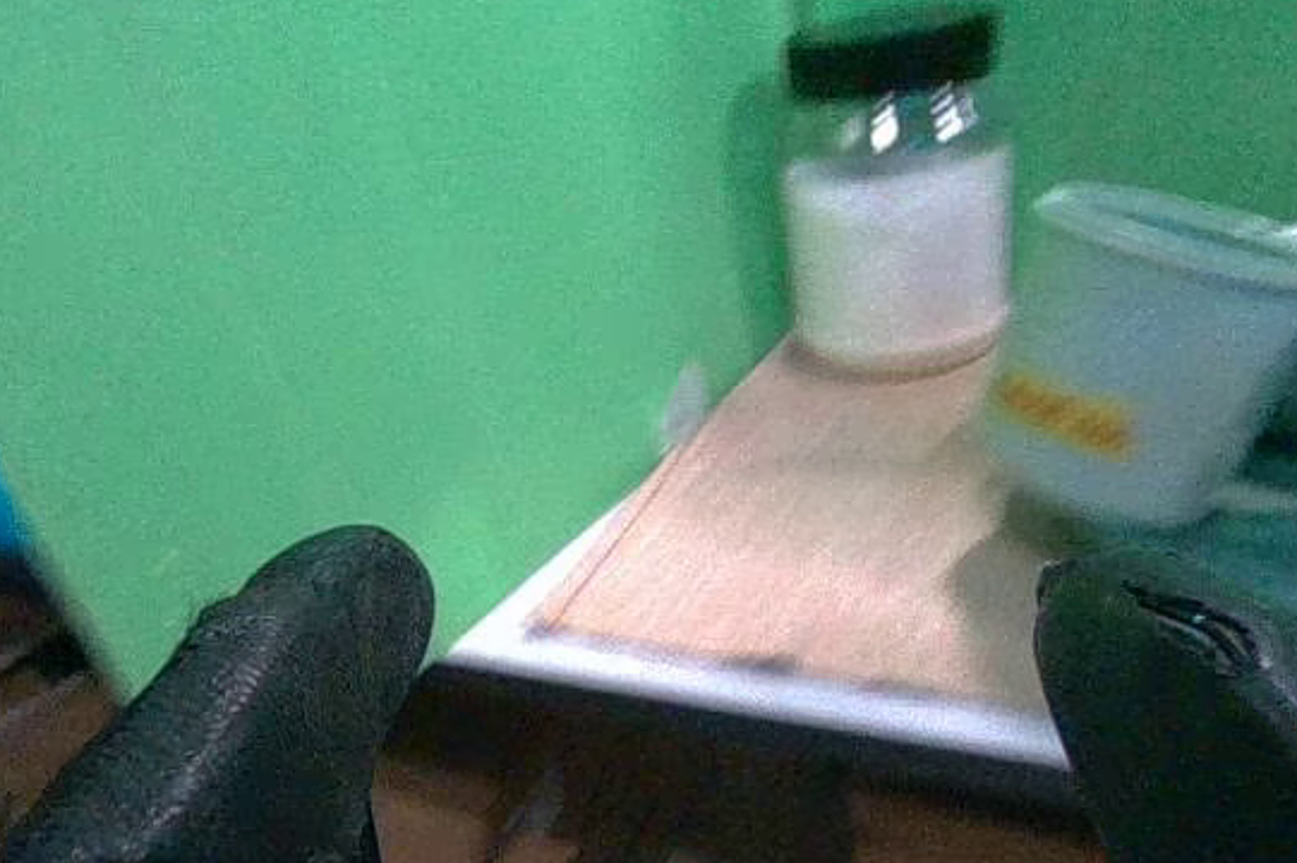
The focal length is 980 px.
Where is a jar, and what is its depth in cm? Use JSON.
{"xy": [897, 178], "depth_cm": 42.4}
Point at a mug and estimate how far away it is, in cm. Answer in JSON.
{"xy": [1171, 391], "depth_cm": 25.6}
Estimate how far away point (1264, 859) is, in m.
0.065
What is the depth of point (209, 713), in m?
0.064
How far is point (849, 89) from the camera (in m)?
0.408
